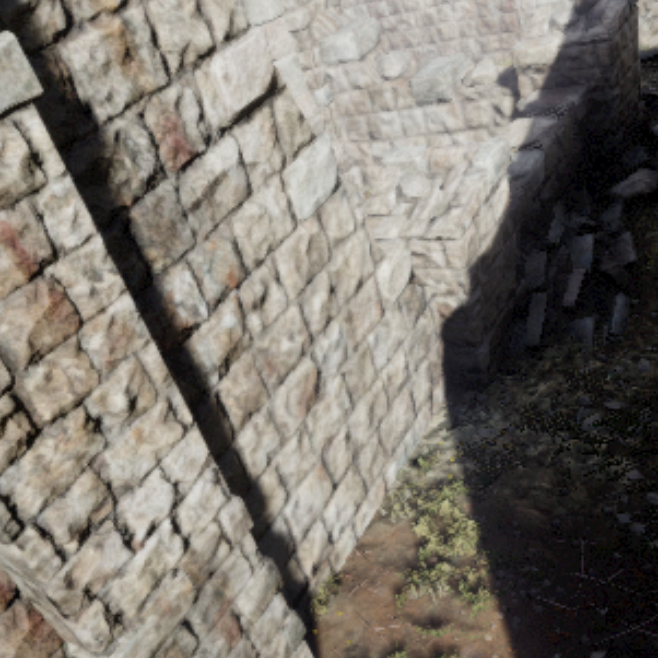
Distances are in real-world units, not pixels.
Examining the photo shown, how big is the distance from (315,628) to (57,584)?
3306 millimetres

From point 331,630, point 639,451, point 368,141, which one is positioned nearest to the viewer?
point 331,630

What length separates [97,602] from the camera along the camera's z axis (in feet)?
11.8

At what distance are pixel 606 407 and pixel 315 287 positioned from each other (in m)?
3.47

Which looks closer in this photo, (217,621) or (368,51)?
(217,621)

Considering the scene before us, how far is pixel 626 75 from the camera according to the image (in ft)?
36.1

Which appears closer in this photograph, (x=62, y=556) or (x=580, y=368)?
(x=62, y=556)

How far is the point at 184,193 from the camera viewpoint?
14.6 ft

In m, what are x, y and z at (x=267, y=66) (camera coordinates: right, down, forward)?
(-0.45, -1.79, 4.93)

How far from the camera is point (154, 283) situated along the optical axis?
4.28m

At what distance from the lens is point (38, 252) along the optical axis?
10.3 ft

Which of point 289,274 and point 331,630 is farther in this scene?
point 331,630

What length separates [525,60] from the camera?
10.9 m

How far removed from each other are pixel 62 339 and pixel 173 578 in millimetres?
1718

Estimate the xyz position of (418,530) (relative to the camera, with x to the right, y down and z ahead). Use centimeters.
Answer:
(80, 190, 661)

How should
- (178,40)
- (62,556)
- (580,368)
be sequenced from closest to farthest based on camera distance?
1. (62,556)
2. (178,40)
3. (580,368)

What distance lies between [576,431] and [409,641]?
8.68 ft

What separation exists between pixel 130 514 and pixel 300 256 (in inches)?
101

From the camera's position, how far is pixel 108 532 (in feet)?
11.9

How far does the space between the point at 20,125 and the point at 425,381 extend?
5.46 metres

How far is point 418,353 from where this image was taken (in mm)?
7502

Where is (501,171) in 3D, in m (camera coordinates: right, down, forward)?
(1.72, -1.59, 7.66)

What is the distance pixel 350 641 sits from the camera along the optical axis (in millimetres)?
5833
